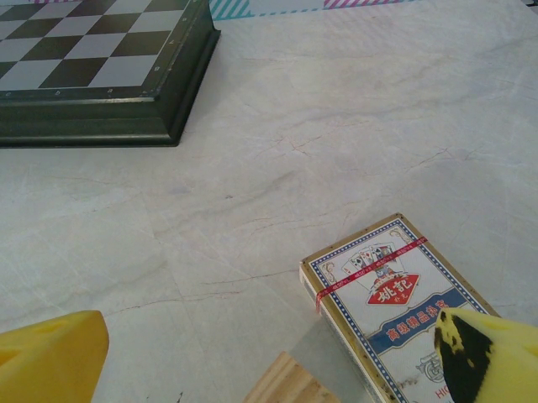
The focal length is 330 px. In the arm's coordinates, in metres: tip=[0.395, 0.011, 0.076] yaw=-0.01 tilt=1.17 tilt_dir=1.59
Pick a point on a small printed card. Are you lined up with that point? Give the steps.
Small printed card: pixel (382, 314)
Spot straight below the gripper: (280, 373)
Offset right in the image ~ 0.043 m
Offset up in the image ~ 0.020 m
Image right, in the arm's axes = (cos(yaw), sin(yaw)) = (cos(-0.01), sin(-0.01)) = (1.000, -0.010)
Image up, in the arm's axes = (-sin(yaw), cos(yaw)) = (0.010, 1.000)
Move = offset right * image right + offset up * image up = 0.043 * (1.000, -0.010) + 0.020 * (0.010, 1.000) = (0.043, 0.020) m
New position = tip + move = (0.395, 0.011) + (0.043, 0.020) = (0.438, 0.031) m
Distance to move = sqrt(0.043**2 + 0.020**2) = 0.047 m
Lined up (within 0.02 m)? 0.047 >= 0.02, so no
